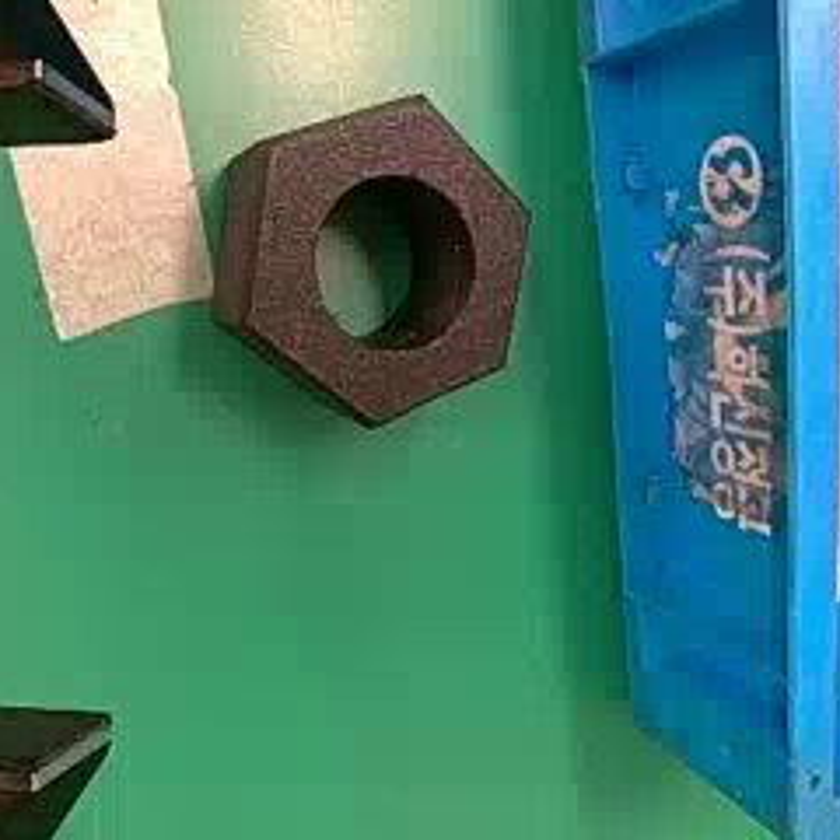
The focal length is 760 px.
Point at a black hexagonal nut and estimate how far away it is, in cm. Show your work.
Position in the image: (390, 152)
Endpoints: (257, 145), (485, 373)
Size in pixels = √((485 − 257)² + (373 − 145)²) = 322 px
Actual size ≈ 9.3 cm
Distance from the camera = focal length × actual size / size in pixels = 760 × 9.3 / 322 = 22.0 cm
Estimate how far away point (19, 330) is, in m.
0.228
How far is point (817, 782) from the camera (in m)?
0.276
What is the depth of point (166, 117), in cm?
23.5
